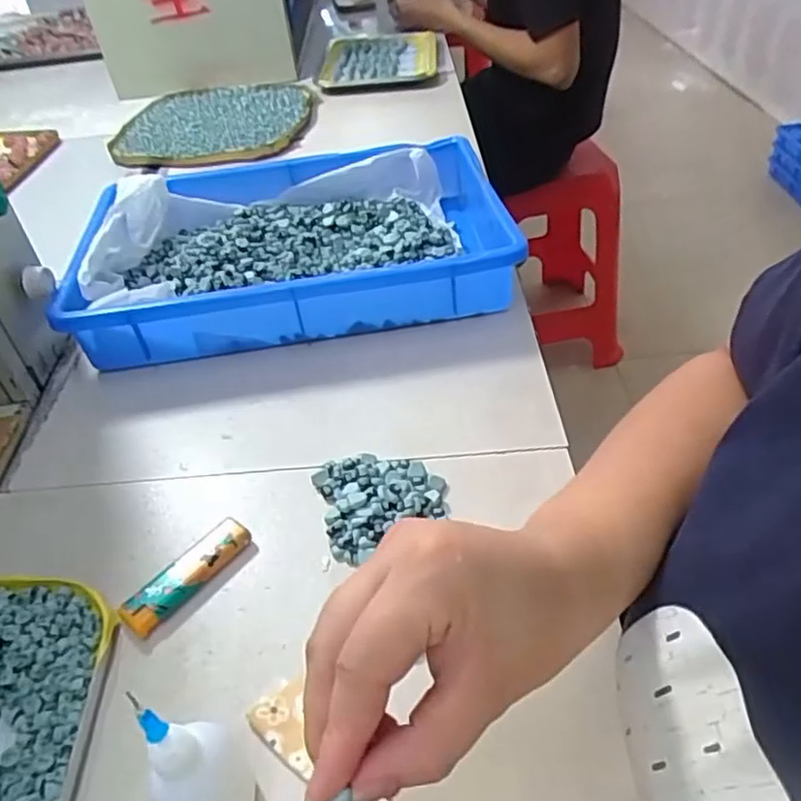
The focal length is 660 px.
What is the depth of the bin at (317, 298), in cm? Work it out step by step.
Endpoints: (47, 313), (526, 238)
Physical span: about 43.4 cm
Apparent span = sqrt((526 - 47)^2 + (313 - 238)^2) = 485 px
Depth = focal length * physical span / apparent span = 660 * 43.4 / 485 = 59.1 cm
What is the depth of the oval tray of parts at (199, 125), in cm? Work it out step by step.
Endpoints: (111, 138), (313, 118)
Physical span: about 28.4 cm
Apparent span = sqrt((313 - 111)^2 + (138 - 118)^2) = 203 px
Depth = focal length * physical span / apparent span = 660 * 28.4 / 203 = 92.3 cm
